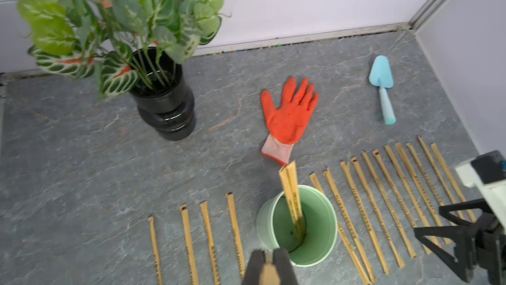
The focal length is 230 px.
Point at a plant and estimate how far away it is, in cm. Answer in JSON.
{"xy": [126, 11], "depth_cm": 27.7}
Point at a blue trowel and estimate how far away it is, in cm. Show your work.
Position in the image: (381, 79)
Edges: (375, 57), (392, 124)
Size in pixels = √((392 - 375)² + (124 - 57)²) = 69 px
True size ≈ 19.5 cm
Depth = focal length · true size / size in pixels = 230 · 19.5 / 69 = 65.0 cm
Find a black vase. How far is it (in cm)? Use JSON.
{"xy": [157, 111], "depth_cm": 38.4}
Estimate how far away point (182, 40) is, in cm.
30.7
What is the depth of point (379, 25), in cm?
74.5
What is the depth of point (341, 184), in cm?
53.4
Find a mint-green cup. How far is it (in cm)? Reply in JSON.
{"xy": [325, 230], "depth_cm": 38.0}
